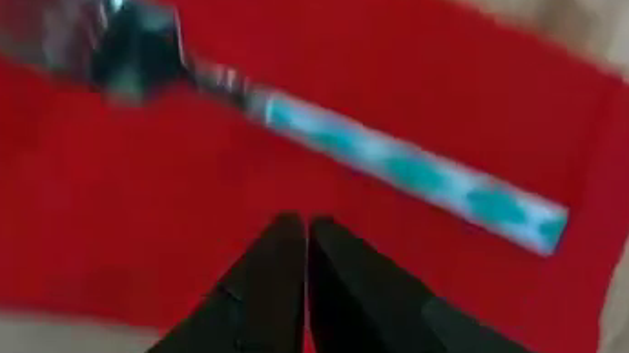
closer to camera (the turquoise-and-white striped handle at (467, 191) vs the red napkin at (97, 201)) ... the red napkin
